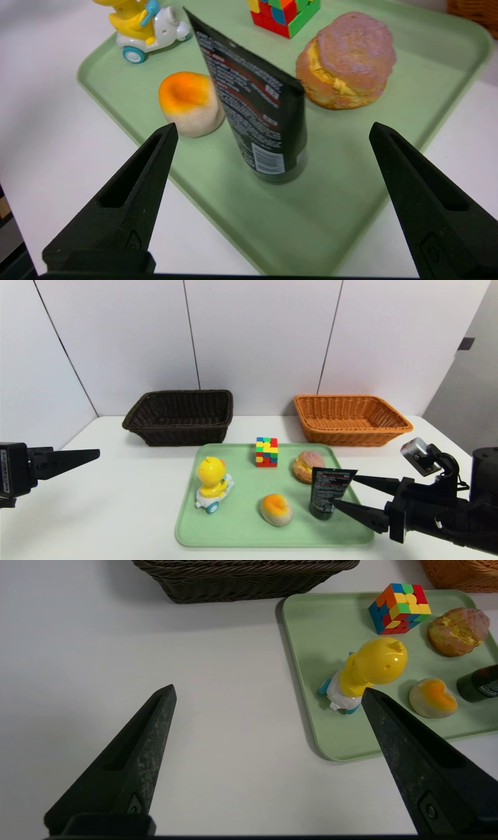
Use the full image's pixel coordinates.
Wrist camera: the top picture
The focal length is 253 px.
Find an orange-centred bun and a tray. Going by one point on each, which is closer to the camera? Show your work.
Orange-centred bun: at (188, 103), depth: about 22.3 cm
Tray: at (311, 217), depth: about 18.7 cm
Compare the depths: 18.7 < 22.3
Answer: tray
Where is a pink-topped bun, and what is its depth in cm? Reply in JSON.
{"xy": [346, 63], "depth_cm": 18.1}
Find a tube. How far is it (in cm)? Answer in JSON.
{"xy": [261, 117], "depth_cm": 12.3}
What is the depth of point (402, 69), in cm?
22.2
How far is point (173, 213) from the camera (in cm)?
21.7
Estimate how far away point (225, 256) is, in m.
0.190
